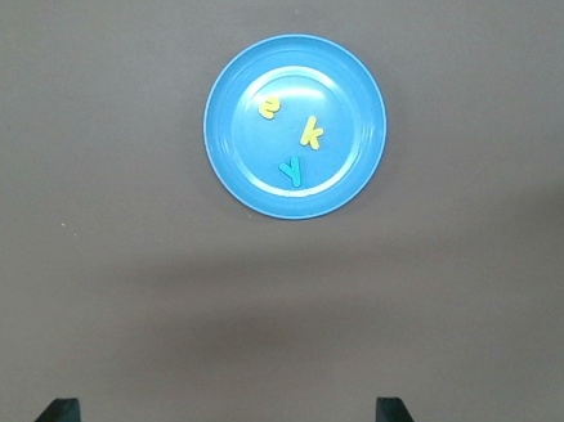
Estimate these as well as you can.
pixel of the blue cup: No blue cup in this image
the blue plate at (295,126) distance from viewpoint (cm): 56
